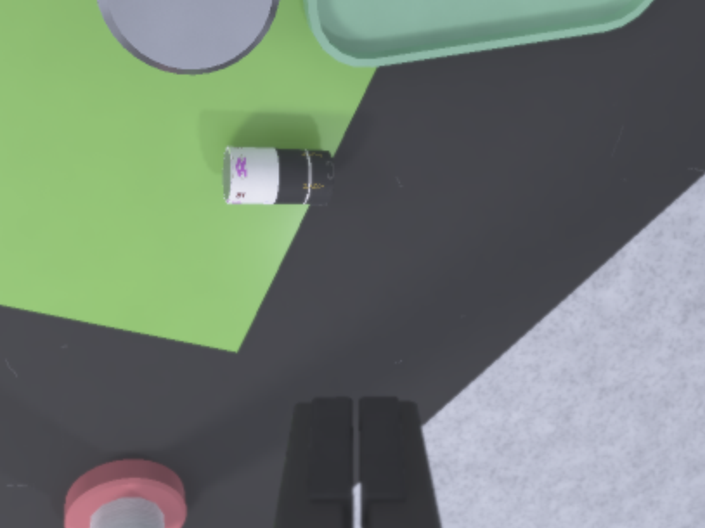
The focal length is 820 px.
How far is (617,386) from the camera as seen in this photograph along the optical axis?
1823 millimetres

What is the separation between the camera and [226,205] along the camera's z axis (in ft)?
1.674

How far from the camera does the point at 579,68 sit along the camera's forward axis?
0.523m

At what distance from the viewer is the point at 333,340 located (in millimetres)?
598

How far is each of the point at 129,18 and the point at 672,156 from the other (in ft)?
1.335

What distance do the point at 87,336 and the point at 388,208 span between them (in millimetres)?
217

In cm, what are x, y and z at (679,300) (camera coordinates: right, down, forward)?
(67.5, 7.5, 171.6)

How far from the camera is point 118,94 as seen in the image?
453 millimetres

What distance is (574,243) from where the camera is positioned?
0.606m

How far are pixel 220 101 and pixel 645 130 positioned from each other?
0.950 ft

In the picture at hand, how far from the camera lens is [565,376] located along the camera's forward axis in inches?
69.26

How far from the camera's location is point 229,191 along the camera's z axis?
0.471 m

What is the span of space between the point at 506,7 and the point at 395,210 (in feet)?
0.474

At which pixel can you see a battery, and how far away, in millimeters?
[278, 175], 473 millimeters

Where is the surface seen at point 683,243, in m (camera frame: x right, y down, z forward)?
(0.645, -0.040, 1.625)
